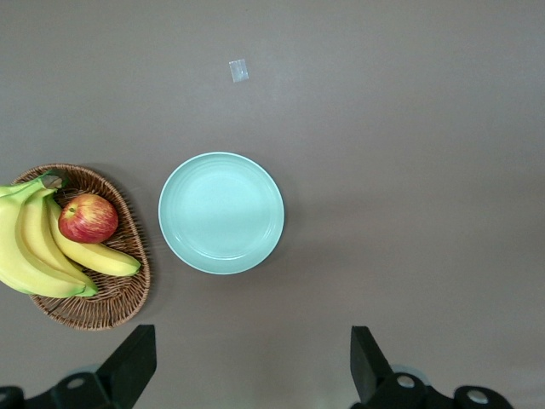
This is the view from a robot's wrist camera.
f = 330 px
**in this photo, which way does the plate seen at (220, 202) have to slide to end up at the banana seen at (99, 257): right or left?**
left

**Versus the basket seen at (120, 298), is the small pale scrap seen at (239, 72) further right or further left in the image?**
right

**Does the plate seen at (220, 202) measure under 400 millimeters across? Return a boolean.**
true

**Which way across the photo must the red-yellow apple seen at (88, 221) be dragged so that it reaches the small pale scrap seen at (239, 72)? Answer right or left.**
right

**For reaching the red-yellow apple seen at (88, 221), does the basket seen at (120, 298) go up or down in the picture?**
up

